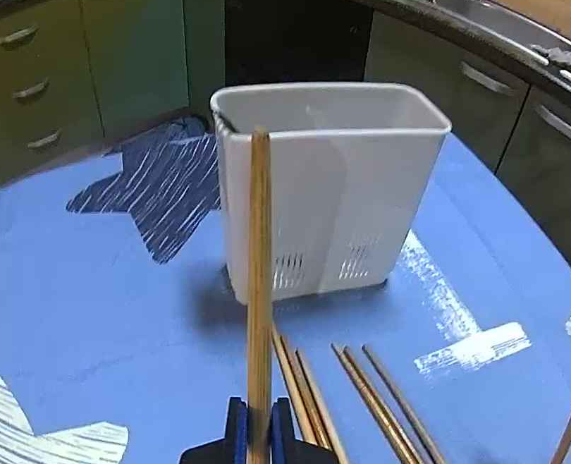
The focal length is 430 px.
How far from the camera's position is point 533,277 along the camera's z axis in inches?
15.54

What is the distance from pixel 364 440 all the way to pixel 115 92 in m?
1.637

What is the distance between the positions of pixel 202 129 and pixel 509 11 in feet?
4.329

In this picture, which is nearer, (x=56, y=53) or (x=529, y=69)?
(x=529, y=69)

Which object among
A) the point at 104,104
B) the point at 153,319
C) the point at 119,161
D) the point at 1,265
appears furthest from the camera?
the point at 104,104

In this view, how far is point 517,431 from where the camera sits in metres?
0.276

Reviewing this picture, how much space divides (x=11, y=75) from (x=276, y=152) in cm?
143.7

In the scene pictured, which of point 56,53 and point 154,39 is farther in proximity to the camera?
point 154,39

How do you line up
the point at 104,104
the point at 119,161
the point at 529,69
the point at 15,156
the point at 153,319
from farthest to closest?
the point at 104,104 → the point at 15,156 → the point at 529,69 → the point at 119,161 → the point at 153,319

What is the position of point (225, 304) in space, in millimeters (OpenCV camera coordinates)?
(-48, 57, 340)

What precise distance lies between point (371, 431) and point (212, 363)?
4.90 inches

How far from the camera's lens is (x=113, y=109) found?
5.265 ft

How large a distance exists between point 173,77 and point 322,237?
1.618m

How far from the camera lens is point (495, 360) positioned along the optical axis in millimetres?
321

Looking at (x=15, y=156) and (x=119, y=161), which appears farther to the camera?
(x=15, y=156)

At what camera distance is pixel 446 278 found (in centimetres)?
38.2

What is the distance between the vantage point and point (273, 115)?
0.282 metres

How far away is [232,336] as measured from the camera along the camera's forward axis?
320 mm

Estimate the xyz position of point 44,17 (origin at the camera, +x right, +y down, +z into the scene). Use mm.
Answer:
(-777, -762, 1173)

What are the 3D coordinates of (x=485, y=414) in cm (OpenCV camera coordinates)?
(15.6, 13.2, 28.6)

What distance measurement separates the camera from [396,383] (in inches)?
11.83

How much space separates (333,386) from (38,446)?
21.9cm

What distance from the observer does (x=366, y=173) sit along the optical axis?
265 millimetres
